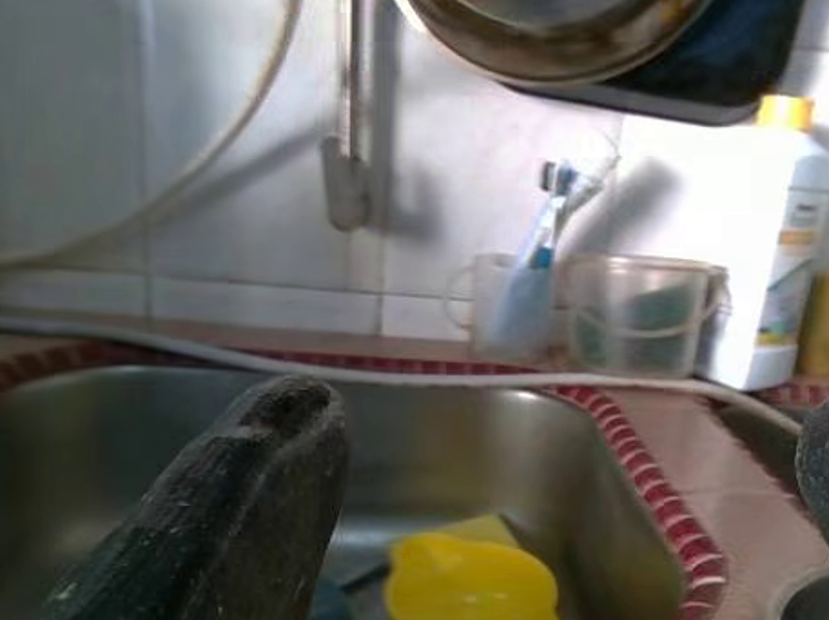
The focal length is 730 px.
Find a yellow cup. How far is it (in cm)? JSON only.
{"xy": [468, 588], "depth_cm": 47.1}
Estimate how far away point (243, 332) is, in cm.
59.8
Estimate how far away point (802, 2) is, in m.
0.55
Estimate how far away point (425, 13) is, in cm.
54.2
